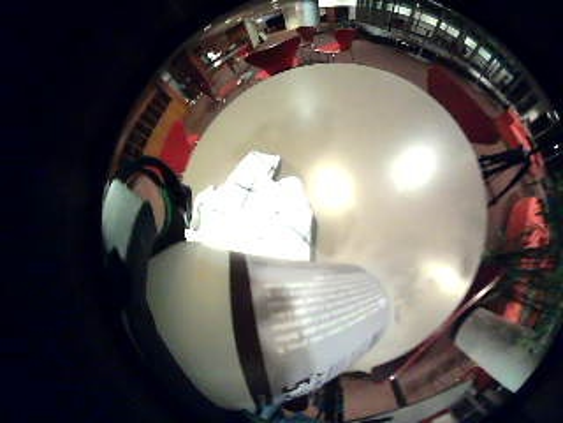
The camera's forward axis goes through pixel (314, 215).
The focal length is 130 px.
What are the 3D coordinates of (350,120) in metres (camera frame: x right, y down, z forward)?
(0.076, -0.201, 0.235)

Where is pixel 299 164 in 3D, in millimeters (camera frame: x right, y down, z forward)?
(-29, -101, 251)

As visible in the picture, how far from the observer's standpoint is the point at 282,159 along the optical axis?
0.853 feet

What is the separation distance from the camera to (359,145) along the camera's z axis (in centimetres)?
22.9

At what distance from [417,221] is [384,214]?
0.221ft

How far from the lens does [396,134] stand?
0.700 feet

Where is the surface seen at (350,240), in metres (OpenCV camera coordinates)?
(0.061, 0.041, 0.219)

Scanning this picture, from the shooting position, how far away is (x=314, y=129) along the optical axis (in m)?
0.25

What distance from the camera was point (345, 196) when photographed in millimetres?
229

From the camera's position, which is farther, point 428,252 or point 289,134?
point 289,134

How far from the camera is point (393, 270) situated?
0.20 meters

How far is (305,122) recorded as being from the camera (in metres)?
0.26

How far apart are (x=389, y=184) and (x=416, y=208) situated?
0.07 m

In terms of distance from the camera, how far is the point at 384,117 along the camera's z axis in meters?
0.22

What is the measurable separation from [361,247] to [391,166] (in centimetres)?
15.7

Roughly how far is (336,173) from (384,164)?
9.1 cm

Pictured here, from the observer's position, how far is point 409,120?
8.13 inches

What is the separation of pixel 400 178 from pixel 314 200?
16.3 centimetres
